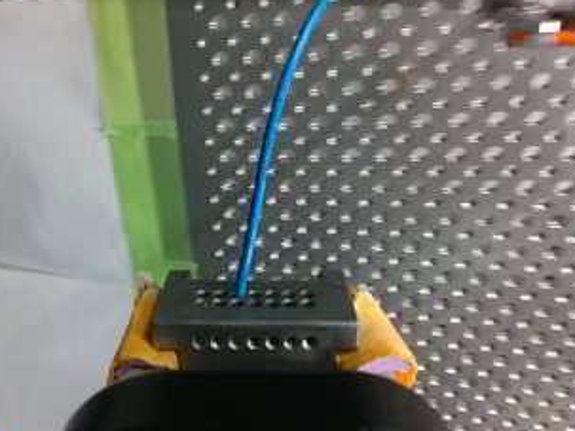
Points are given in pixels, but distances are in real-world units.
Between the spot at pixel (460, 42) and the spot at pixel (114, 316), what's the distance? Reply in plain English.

The vector from the spot at pixel (460, 42) to the spot at pixel (114, 316) has a length of 31.3 centimetres.

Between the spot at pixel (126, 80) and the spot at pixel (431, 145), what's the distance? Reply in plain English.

The vector from the spot at pixel (126, 80) to the spot at pixel (431, 145) has a length of 19.6 centimetres.

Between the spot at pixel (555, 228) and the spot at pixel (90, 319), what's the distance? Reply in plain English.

The vector from the spot at pixel (555, 228) to the spot at pixel (90, 319) has a length of 34.3 centimetres.

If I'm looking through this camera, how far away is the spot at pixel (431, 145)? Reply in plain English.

The spot at pixel (431, 145) appears at a camera distance of 34.5 centimetres.

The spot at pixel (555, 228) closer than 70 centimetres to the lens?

yes

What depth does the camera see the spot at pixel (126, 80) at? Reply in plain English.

Relative to the camera, the spot at pixel (126, 80) sits at a depth of 36.7 centimetres.

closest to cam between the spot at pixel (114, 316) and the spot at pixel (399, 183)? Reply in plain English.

Measured from the camera, the closer of the spot at pixel (114, 316) and the spot at pixel (399, 183) is the spot at pixel (399, 183).

